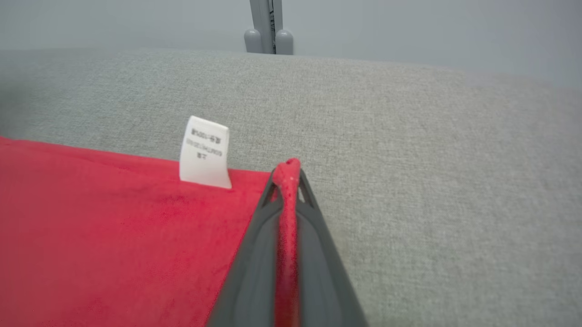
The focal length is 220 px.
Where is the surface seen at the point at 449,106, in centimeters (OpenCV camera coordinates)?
(13.6, -4.7, 18.5)

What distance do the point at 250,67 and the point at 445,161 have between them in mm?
189

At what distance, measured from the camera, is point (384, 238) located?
124 millimetres

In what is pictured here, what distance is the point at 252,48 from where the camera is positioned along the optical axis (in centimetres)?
49.7

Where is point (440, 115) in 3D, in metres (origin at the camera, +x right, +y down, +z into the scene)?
(0.123, -0.037, 0.178)

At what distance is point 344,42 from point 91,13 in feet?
1.96

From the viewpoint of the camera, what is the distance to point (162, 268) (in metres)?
0.11

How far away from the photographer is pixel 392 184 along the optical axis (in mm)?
143

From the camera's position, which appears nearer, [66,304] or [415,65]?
[66,304]

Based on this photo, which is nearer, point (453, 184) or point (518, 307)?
point (518, 307)

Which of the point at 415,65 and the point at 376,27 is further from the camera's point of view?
the point at 376,27

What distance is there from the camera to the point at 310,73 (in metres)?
0.21

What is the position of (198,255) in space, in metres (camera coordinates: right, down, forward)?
(-0.046, 0.048, 0.110)

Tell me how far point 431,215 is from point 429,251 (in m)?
0.02

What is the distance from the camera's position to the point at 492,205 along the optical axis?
134mm

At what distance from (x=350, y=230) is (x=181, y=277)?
0.09 m

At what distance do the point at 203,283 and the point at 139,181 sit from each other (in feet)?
0.25

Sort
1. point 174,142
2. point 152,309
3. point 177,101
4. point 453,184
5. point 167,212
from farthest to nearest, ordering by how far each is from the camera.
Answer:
point 177,101, point 174,142, point 453,184, point 167,212, point 152,309

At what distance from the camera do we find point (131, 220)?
4.86 inches

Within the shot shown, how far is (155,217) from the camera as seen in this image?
12.3 cm

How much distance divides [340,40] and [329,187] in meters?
0.43

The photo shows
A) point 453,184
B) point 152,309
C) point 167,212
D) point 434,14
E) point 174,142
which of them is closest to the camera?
point 152,309

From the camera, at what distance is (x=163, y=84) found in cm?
20.7
